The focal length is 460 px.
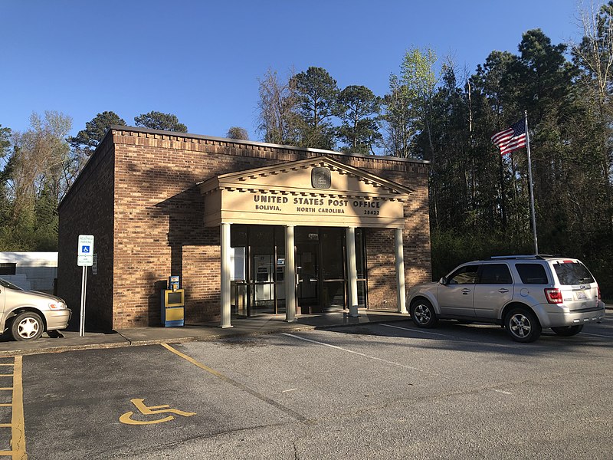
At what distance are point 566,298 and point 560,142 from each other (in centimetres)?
2181

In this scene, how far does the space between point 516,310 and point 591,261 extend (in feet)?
48.2

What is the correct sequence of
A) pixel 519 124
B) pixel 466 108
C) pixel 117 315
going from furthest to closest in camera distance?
pixel 466 108
pixel 519 124
pixel 117 315

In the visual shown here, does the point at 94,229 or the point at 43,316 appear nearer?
the point at 43,316

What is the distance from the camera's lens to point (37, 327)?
1073cm

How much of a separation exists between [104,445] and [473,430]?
12.2 feet

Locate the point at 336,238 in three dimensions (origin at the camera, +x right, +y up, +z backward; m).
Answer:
(1.05, -0.29, -16.31)

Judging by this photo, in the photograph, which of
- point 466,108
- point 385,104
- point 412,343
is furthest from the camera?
point 385,104

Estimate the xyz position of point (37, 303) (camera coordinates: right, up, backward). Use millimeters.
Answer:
(-6290, -1714, -10773)

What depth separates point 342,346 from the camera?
32.6 ft

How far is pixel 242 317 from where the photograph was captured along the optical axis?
47.9 feet

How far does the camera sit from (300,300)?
50.8 feet

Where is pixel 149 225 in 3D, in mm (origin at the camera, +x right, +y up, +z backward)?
(-4474, 120, -13133)

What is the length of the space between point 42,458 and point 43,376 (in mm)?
3815

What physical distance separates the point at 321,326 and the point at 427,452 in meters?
8.33

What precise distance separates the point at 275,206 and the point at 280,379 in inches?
266

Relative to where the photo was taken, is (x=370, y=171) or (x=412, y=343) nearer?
(x=412, y=343)

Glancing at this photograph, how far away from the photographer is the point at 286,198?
1334 cm

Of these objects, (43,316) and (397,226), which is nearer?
(43,316)

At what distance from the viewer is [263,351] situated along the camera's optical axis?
943cm

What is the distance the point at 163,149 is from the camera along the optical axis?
13477mm

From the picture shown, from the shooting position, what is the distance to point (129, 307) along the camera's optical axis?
1272 centimetres

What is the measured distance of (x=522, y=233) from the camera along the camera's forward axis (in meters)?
25.5
